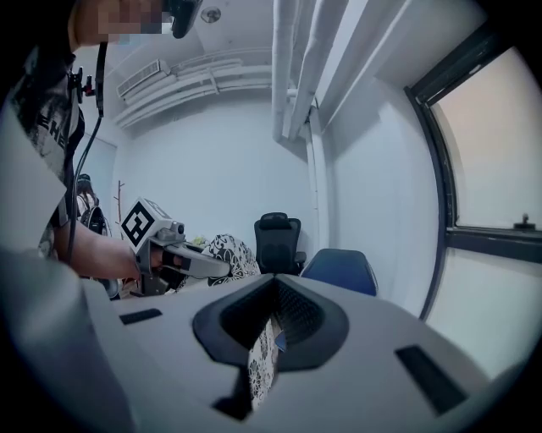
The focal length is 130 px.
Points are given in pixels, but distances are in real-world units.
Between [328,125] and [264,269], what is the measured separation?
1.70 metres

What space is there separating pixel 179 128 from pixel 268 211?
200.8 centimetres

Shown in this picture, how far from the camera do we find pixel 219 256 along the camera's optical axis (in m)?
0.19

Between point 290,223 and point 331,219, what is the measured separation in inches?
17.78

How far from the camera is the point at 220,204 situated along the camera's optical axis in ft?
5.24

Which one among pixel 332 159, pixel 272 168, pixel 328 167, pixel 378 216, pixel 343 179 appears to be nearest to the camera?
pixel 378 216

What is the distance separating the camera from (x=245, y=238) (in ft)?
5.22

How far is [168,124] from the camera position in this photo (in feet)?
5.21

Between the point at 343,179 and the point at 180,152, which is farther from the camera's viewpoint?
the point at 180,152

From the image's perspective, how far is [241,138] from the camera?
158.1 centimetres

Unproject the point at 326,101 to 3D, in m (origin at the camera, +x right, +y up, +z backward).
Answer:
(0.480, 1.014, -0.881)

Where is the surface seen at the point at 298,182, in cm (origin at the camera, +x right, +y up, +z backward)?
(32.3, 39.7, -158.3)

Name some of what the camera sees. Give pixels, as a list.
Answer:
- cushion (262, 360)

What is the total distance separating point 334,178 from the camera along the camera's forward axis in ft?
3.90

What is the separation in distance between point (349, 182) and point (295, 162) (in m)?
0.83

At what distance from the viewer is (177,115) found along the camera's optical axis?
158.3 centimetres

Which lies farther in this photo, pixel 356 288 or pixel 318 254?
pixel 318 254

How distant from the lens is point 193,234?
5.262 feet
